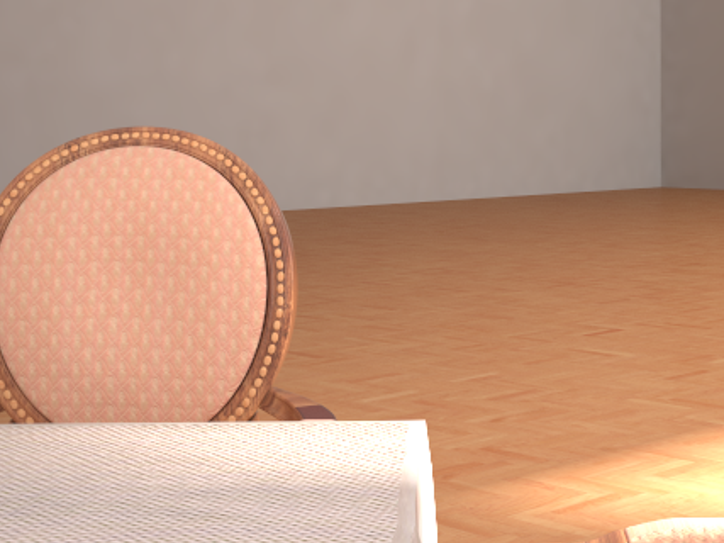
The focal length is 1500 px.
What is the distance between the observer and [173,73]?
13902 millimetres

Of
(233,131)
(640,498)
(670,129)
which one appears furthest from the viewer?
(670,129)

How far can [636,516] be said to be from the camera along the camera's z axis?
3537 millimetres

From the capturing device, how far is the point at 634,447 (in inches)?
168

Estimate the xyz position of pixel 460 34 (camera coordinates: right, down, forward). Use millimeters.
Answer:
(1069, -2580, 16262)

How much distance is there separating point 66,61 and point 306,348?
303 inches

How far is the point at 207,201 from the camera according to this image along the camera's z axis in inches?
71.3

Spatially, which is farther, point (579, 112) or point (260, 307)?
point (579, 112)

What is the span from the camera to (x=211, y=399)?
5.94 feet

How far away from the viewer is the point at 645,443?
169 inches

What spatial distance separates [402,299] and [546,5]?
10.1 meters

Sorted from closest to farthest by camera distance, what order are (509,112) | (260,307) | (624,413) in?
(260,307), (624,413), (509,112)

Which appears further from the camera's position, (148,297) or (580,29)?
(580,29)

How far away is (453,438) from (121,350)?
270 centimetres

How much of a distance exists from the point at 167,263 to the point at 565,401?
10.8 ft

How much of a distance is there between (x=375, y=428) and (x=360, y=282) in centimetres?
719

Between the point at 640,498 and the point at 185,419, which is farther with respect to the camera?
the point at 640,498

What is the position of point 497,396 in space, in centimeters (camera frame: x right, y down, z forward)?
(46, 42, 506)

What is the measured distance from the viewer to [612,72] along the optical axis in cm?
1799

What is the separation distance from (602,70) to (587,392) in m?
13.3

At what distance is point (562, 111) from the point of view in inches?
686

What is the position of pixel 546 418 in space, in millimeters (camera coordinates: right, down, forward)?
(574, 454, 4681)

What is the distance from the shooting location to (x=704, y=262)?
369 inches
